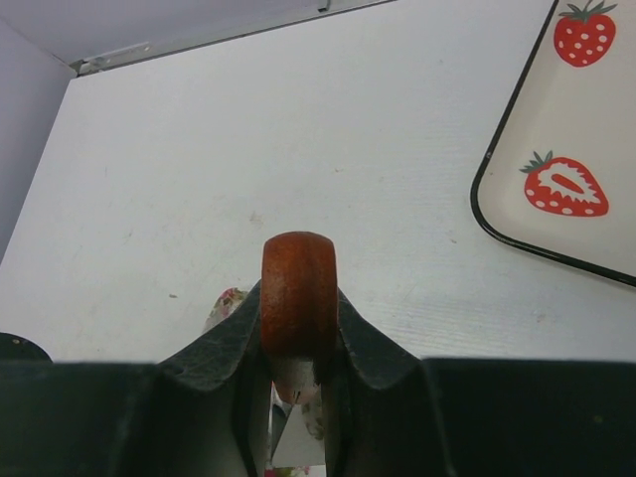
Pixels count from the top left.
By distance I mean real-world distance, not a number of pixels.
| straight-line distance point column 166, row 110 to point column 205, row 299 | 11.8 inches. |
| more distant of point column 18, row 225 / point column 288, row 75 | Point column 18, row 225. |
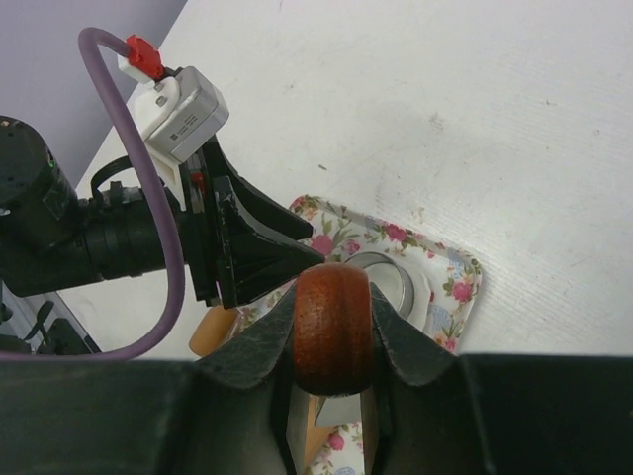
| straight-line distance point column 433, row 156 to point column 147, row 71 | 10.5 inches. |
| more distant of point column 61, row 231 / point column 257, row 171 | Point column 257, row 171. |
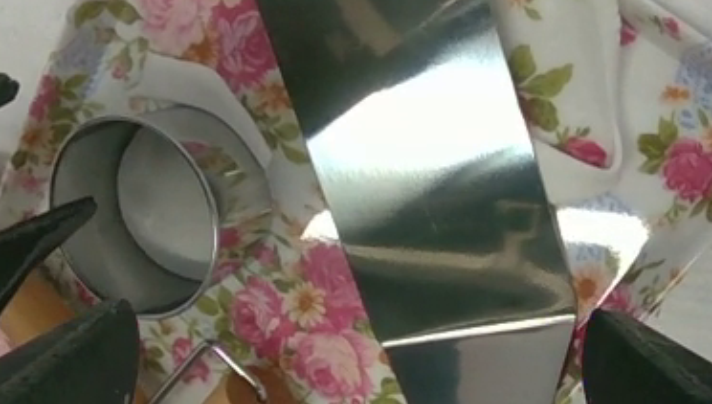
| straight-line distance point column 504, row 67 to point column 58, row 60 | 6.4 inches. |
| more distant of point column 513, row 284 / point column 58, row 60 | Point column 58, row 60. |
